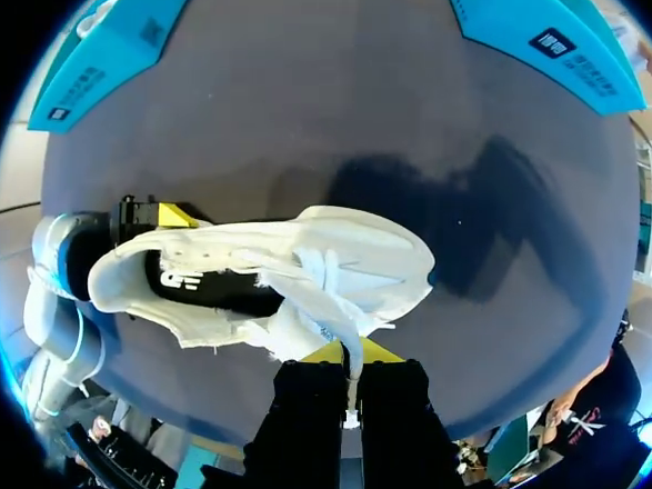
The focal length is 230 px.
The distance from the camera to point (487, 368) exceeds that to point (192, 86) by 4 centimetres.
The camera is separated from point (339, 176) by 21 centimetres.
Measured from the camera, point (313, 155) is 20 centimetres away.
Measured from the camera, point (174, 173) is 21 centimetres away.
